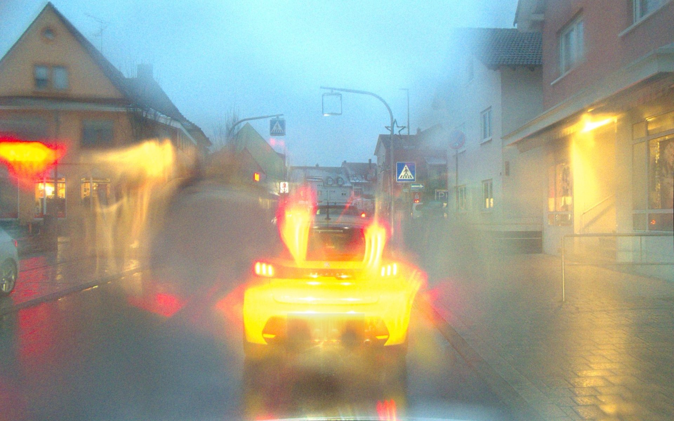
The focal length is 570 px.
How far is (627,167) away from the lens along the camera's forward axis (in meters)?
11.5

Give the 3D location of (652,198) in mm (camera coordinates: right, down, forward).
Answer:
(5999, -151, 10966)

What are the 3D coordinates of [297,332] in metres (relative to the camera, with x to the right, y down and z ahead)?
(-0.42, 1.11, 5.24)

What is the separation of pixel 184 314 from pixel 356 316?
12.5 ft

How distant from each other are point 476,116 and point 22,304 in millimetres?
19389

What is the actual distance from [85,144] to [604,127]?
1320 inches

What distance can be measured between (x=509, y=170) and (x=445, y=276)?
33.7 ft

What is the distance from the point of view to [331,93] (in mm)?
22314

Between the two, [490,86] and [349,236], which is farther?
[490,86]

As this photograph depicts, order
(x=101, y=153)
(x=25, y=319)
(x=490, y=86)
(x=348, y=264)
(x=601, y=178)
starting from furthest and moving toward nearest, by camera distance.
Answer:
(x=101, y=153)
(x=490, y=86)
(x=601, y=178)
(x=25, y=319)
(x=348, y=264)

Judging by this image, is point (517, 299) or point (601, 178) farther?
point (601, 178)

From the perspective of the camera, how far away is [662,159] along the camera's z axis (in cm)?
1096

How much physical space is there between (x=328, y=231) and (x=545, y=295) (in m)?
4.97

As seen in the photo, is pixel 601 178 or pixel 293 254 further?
pixel 601 178

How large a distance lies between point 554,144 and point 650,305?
900 cm

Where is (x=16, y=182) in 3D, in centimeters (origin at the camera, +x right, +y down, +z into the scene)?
(-1897, -134, 3300)

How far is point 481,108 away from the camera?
2390cm

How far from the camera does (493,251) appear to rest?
1911 centimetres

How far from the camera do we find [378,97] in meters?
22.2

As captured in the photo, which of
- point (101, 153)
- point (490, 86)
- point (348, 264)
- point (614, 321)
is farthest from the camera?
point (101, 153)

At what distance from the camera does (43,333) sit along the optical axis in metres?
7.32

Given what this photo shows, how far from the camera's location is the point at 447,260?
15.5 m

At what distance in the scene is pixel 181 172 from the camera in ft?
114
